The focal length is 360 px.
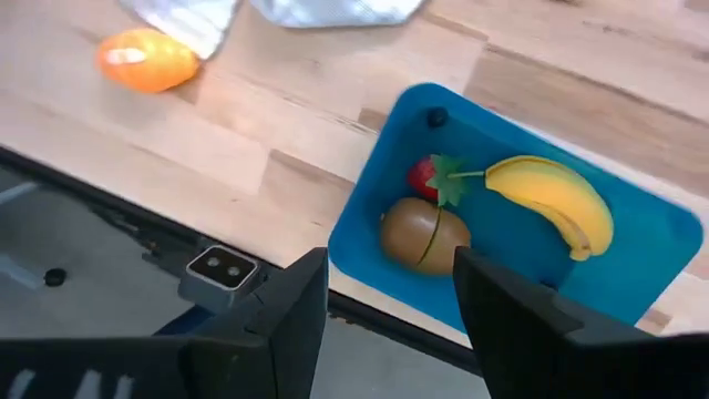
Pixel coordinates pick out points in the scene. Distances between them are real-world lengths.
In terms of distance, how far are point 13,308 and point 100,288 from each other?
1.499ft

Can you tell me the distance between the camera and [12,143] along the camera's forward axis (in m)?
0.32

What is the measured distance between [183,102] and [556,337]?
12.08 inches

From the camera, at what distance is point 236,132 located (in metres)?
0.29

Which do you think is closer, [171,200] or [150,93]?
[150,93]

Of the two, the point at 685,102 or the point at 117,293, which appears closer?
the point at 685,102

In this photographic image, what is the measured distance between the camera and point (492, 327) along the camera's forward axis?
81 mm

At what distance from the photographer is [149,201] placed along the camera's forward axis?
1.035 ft

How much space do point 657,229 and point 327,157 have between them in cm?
22.3

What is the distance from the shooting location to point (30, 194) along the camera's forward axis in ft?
4.38

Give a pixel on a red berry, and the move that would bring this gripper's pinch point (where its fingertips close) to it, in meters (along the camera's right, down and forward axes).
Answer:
(424, 176), offset (0.033, -0.034, 0.138)

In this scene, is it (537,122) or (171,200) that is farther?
(171,200)

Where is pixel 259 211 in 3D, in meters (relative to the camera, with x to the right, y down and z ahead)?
(-0.086, 0.010, 0.302)

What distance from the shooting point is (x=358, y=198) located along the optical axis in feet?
0.76

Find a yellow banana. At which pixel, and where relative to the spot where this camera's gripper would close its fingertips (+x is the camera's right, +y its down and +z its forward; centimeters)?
[551, 198], offset (11.2, -1.9, 12.3)

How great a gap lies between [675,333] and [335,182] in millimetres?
290

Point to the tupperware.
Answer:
(504, 261)

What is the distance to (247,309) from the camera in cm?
6.7

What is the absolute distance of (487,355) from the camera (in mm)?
83

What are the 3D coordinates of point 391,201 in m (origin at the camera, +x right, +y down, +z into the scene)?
(0.023, 0.002, 0.282)
